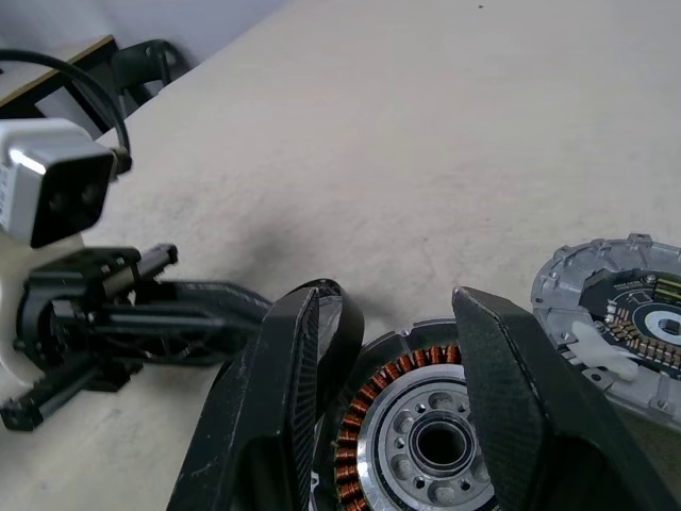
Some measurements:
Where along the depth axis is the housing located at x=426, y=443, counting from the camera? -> 5.4 inches.
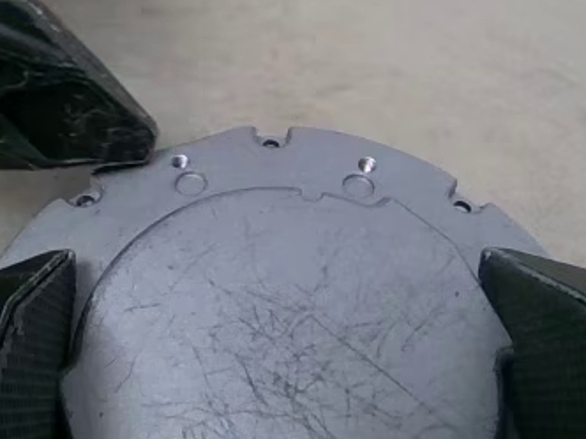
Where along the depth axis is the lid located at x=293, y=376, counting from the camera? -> 3.5 inches.
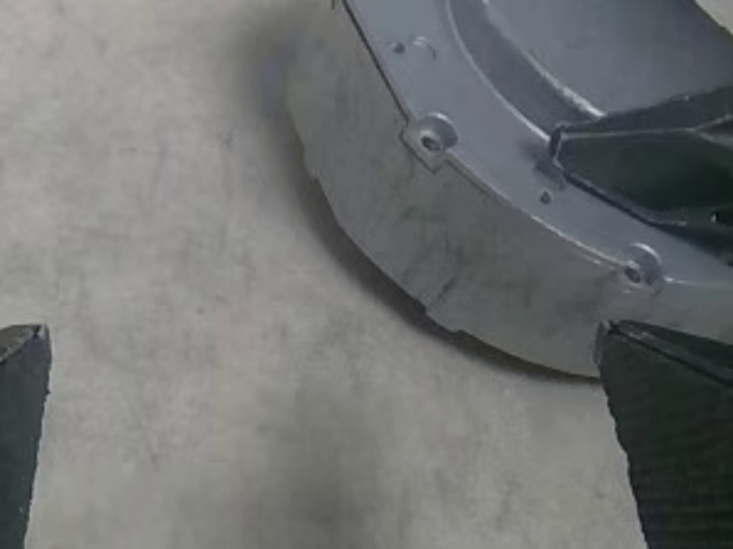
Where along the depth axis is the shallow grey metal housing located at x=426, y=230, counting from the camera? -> 5.7 inches.
